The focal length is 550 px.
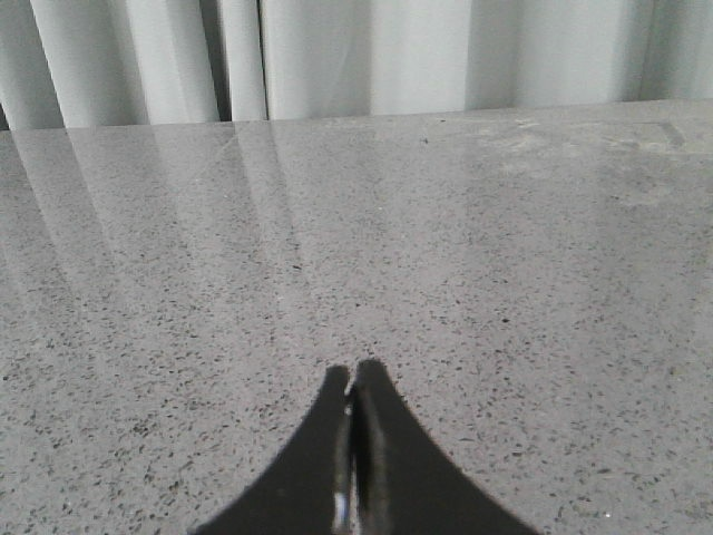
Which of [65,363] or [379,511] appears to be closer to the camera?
[379,511]

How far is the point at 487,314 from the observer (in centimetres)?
27.1

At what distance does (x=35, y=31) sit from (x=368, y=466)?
2.421 feet

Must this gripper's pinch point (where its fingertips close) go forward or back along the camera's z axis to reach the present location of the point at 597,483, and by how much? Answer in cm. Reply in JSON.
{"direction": "forward", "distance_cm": 6.7}

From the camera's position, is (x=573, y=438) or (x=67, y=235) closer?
(x=573, y=438)

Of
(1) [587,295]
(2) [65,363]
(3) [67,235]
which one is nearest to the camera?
(2) [65,363]

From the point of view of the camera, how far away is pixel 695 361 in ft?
0.761

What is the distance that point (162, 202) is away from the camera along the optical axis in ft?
1.432

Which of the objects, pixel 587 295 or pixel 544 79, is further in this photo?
pixel 544 79

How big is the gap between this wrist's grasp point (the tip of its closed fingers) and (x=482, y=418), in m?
0.110

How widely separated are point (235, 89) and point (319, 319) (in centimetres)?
43.8

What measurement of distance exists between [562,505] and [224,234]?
0.881 feet

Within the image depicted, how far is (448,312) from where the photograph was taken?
27.5cm

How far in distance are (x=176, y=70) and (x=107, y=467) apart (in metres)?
0.525

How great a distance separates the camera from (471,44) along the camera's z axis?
59.1 centimetres

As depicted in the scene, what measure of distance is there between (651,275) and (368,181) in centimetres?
22.5

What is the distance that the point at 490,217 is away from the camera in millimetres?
370

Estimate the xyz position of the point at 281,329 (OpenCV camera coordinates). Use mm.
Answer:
(-36, 37, 272)

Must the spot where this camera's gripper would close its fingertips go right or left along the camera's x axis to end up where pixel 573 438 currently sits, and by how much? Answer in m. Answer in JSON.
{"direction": "right", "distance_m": 0.077}

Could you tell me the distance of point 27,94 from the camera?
2.227 ft

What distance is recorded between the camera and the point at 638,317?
26.2 centimetres

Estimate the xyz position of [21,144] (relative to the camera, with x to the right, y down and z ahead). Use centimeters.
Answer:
(-37.1, -12.3, 62.0)

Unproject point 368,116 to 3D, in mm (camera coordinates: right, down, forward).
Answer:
(18, -160, 637)

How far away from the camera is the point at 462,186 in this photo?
42.5 cm

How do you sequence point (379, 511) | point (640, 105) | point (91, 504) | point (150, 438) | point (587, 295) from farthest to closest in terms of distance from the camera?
1. point (640, 105)
2. point (587, 295)
3. point (150, 438)
4. point (91, 504)
5. point (379, 511)

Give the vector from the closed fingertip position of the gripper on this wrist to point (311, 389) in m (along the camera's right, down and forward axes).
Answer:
(-0.021, 0.025, 0.116)

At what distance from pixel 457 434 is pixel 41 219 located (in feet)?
1.192
